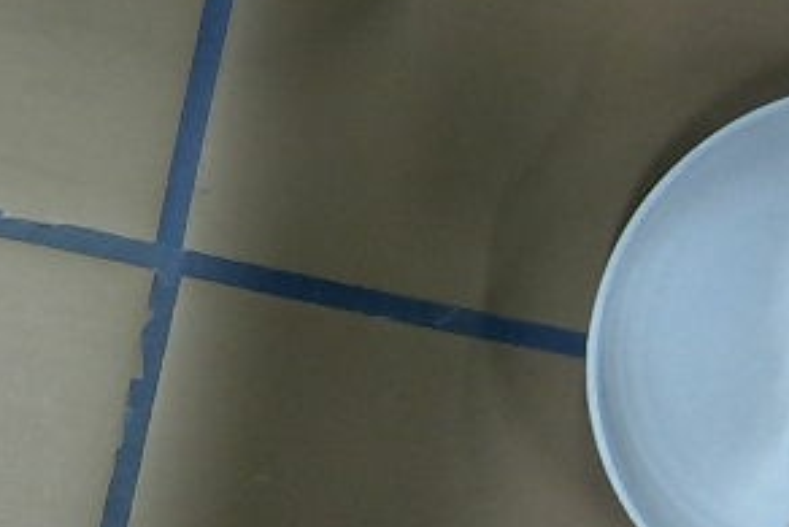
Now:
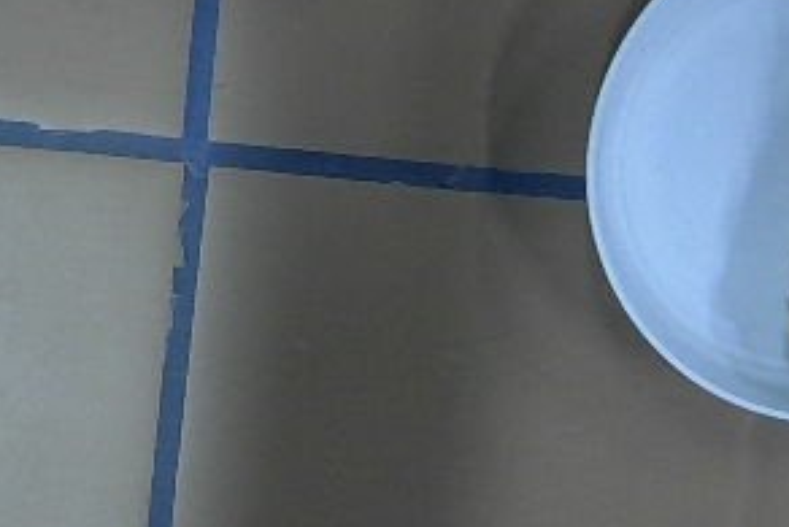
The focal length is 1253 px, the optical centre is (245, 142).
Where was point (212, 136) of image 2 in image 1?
[187, 244]
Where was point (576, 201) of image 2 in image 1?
[574, 359]
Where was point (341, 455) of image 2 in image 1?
out of view
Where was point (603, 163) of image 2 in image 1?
[609, 324]
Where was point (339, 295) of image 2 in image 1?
[303, 430]
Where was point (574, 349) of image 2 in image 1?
[549, 515]
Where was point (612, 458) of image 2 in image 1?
out of view
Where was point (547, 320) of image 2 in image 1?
[523, 481]
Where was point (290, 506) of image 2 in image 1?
out of view
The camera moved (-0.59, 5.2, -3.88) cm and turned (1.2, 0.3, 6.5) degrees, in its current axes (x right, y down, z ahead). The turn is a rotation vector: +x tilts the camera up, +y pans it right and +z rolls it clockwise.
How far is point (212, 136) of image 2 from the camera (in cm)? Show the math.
In image 1: (187, 244)
Lens distortion: small
Without the rotation = (187, 244) rotated by (-1.2, -0.3, -6.5) degrees = (194, 277)
Shift in y = 277 - 136 = 141 px
Pixels from centre = 277 - 142 = 135 px
Depth = (focal length * move down - pixels from centre * move ahead) / shift = (1253 * 5.2 - 135 * (-3.88)) / 141 = (6515.6 - (-523.8)) / 141 = 7039.4 / 141 = 49.9 cm
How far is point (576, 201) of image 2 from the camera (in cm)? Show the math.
In image 1: (574, 359)
Lens distortion: small
Without the rotation = (574, 359) rotated by (-1.2, -0.3, -6.5) degrees = (592, 347)
Shift in y = 347 - 201 = 146 px
Pixels from centre = 347 - 142 = 205 px
Depth = (focal length * move down - pixels from centre * move ahead) / shift = (1253 * 5.2 - 205 * (-3.88)) / 146 = (6515.6 - (-795.4)) / 146 = 7311 / 146 = 50.1 cm
